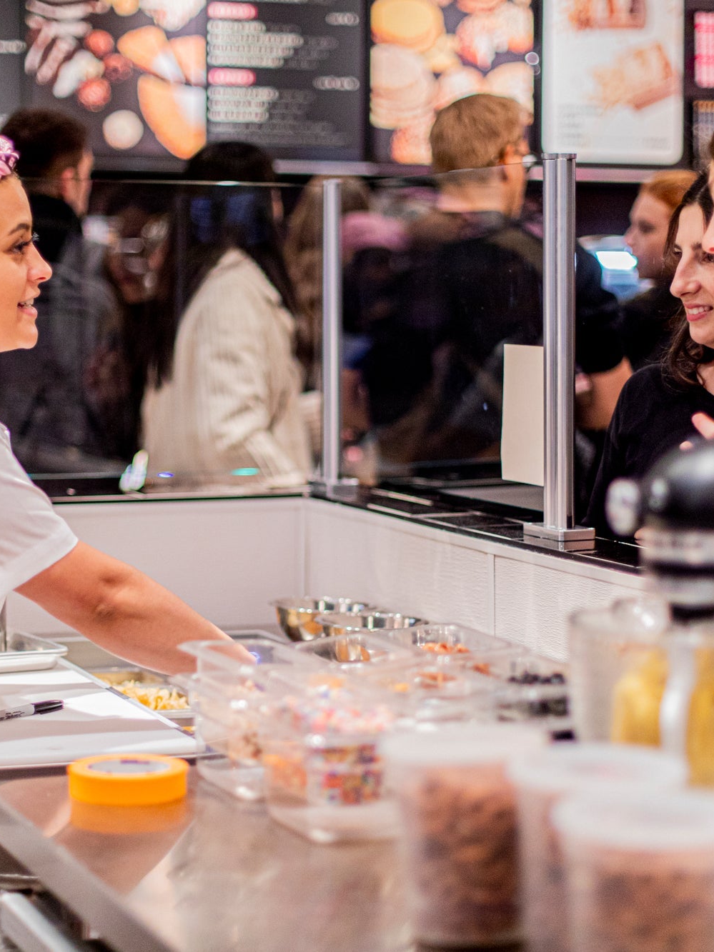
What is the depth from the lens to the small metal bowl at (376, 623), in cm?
248.9
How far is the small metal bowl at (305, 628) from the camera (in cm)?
254.1
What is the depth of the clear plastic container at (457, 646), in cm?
188.4
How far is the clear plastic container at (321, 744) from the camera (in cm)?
140.5
